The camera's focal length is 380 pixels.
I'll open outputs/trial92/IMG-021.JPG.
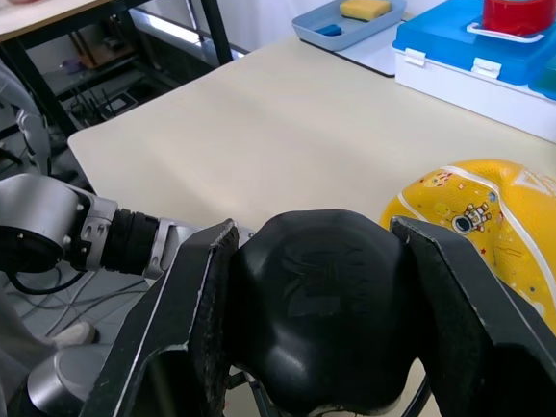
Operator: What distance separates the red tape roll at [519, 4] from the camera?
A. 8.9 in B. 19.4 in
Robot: B. 19.4 in
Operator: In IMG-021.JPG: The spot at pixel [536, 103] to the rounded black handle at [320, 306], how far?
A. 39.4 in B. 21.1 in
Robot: B. 21.1 in
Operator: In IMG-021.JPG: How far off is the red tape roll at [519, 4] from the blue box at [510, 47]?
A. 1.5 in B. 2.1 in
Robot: B. 2.1 in
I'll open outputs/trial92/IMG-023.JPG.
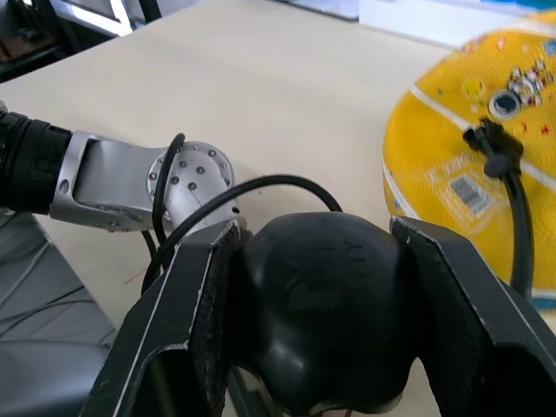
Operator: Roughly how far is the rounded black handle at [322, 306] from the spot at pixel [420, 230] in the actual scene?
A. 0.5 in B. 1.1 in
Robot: B. 1.1 in
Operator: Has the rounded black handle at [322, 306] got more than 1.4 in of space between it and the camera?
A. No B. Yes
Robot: B. Yes
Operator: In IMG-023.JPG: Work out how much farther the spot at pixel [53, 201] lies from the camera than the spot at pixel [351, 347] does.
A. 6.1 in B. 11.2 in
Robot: A. 6.1 in
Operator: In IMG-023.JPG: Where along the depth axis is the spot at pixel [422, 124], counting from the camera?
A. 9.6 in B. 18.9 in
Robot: A. 9.6 in
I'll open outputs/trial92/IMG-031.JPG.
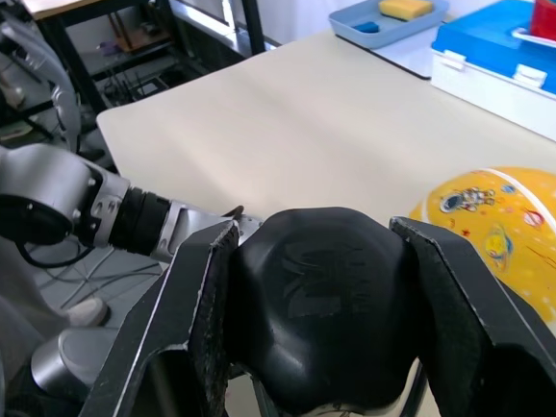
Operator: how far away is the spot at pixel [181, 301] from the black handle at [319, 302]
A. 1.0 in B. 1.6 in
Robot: A. 1.0 in
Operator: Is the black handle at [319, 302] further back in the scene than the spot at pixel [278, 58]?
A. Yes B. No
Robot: B. No
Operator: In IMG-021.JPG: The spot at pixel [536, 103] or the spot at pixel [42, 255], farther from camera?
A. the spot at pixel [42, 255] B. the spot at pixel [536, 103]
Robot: B. the spot at pixel [536, 103]
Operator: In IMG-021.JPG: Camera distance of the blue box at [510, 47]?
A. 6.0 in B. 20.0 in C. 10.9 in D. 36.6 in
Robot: B. 20.0 in
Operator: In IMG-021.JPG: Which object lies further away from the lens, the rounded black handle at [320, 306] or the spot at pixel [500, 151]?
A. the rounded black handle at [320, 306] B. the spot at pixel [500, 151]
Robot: B. the spot at pixel [500, 151]
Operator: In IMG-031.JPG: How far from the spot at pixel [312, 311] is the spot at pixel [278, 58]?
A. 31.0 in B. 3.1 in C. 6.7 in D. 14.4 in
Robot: A. 31.0 in
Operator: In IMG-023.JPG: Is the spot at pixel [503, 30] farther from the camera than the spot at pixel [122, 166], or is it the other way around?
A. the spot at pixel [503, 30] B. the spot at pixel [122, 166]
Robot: B. the spot at pixel [122, 166]
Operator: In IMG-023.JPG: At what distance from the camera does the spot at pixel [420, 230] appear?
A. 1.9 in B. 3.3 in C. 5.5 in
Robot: B. 3.3 in
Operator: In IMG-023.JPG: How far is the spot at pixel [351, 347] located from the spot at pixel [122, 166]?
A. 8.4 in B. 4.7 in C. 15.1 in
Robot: A. 8.4 in
